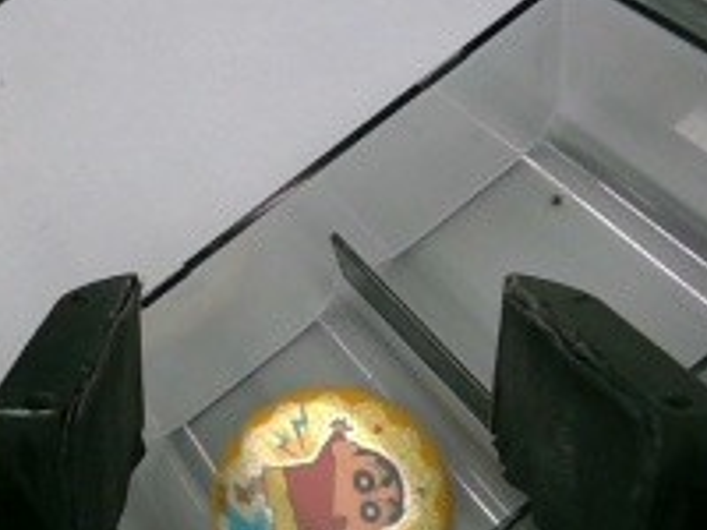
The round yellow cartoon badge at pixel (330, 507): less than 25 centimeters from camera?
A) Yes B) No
A) Yes
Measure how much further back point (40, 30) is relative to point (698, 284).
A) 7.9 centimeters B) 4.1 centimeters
A) 7.9 centimeters
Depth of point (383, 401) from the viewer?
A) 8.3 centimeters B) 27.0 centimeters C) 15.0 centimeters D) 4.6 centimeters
C) 15.0 centimeters
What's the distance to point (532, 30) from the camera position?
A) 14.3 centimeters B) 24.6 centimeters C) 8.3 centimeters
A) 14.3 centimeters
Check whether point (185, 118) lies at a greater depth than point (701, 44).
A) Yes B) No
A) Yes
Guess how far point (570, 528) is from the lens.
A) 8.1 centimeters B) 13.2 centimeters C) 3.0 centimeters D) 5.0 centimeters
A) 8.1 centimeters
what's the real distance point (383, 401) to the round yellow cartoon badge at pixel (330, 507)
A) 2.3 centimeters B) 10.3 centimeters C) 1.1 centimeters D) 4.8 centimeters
A) 2.3 centimeters
